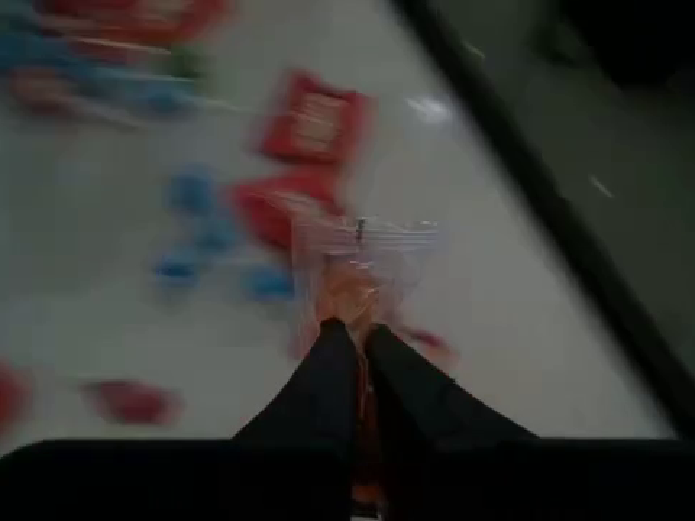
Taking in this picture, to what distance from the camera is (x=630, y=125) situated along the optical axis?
1955 millimetres

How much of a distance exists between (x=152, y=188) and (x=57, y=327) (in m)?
0.10

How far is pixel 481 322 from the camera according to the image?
322 mm

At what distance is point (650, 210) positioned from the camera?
1.75 metres

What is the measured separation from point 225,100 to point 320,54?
0.10 meters

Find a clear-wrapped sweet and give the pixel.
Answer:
(356, 268)

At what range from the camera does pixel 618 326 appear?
1.136 feet

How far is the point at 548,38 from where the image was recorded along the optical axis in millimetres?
2087

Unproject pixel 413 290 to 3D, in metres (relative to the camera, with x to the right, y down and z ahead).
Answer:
(0.043, 0.020, 0.318)

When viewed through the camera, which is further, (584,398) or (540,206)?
(540,206)

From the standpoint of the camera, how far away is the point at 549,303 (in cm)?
34.6

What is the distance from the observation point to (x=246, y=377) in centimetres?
26.0

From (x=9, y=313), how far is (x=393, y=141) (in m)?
0.28

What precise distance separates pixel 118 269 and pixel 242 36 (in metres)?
0.23

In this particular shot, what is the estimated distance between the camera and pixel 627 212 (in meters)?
1.71

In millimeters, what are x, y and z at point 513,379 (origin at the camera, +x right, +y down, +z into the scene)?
(106, 77, 310)

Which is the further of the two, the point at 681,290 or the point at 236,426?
the point at 681,290

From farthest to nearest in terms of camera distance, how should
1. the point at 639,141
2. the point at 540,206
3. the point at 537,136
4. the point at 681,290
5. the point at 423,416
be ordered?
the point at 639,141 > the point at 537,136 > the point at 681,290 > the point at 540,206 > the point at 423,416
